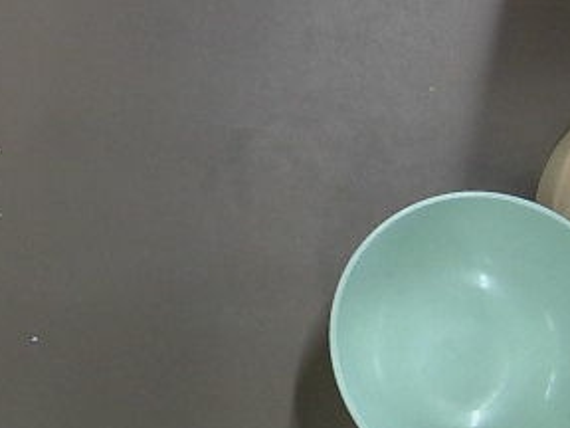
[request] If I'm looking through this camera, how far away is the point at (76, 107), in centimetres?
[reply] 47.7 cm
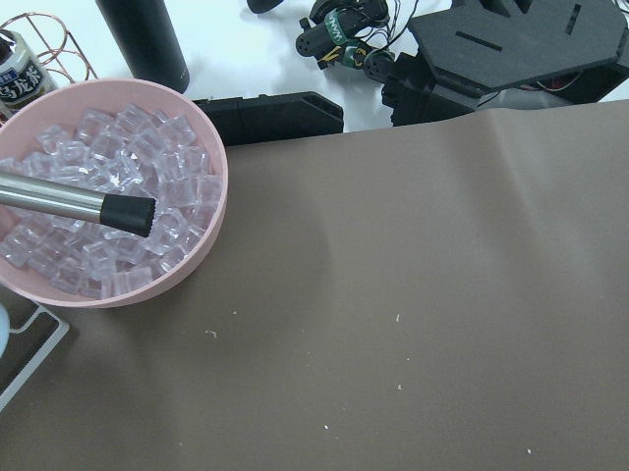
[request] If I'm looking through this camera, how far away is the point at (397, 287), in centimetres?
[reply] 42.3 cm
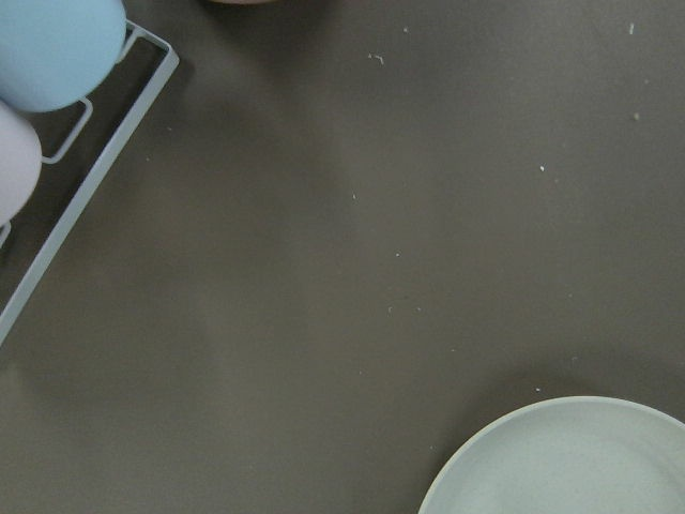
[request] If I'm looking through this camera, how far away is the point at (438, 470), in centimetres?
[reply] 26.5 cm
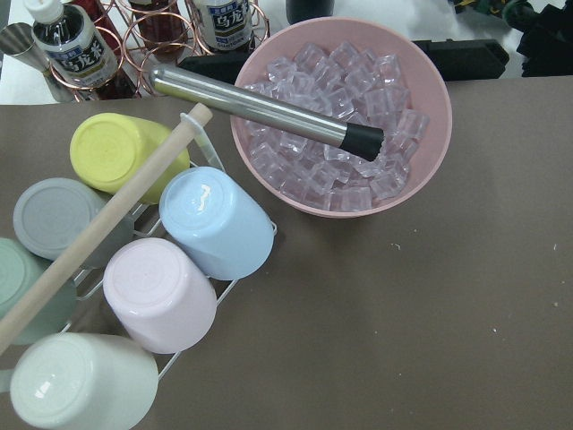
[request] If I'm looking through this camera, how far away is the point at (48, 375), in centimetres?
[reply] 25.7 cm
